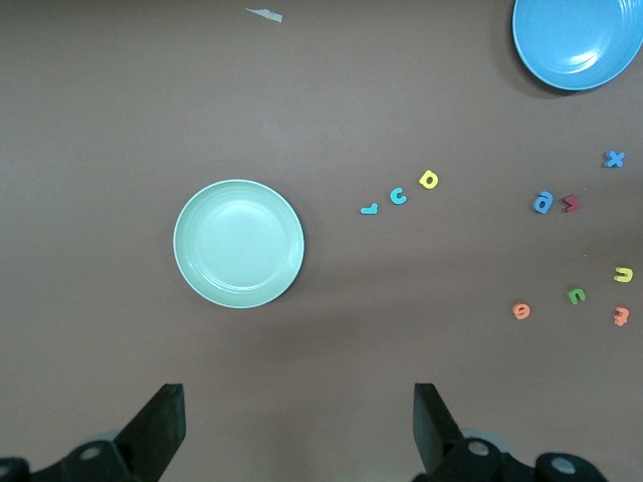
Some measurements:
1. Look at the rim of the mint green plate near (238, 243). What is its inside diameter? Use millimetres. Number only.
184
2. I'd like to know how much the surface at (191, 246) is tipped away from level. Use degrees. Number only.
21
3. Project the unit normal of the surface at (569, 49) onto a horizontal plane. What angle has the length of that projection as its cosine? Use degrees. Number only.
90
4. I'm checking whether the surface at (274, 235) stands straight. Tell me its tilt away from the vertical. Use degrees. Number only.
87
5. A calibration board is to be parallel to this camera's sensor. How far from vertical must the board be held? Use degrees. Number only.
83
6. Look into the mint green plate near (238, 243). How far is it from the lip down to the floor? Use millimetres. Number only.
17
